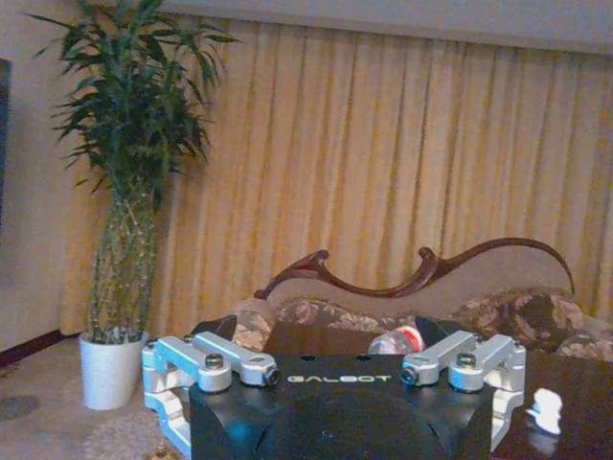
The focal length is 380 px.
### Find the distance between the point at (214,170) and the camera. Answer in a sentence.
In camera coordinates, the point at (214,170) has a depth of 2.60 meters.

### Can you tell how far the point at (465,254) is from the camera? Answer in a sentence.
From the viewpoint of this photo, the point at (465,254) is 2.06 meters away.

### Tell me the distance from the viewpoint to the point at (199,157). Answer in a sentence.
From the lens, the point at (199,157) is about 2.56 meters away.

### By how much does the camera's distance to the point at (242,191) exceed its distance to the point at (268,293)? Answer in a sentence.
Along the viewing axis, the point at (242,191) lies beyond the point at (268,293) by 0.57 meters.

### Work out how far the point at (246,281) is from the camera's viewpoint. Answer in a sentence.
In this image, the depth of the point at (246,281) is roughly 2.64 meters.

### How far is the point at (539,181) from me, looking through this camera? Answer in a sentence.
Relative to the camera, the point at (539,181) sits at a depth of 2.55 meters.

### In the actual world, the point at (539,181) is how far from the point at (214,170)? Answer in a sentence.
The distance from the point at (539,181) to the point at (214,170) is 2.23 meters.

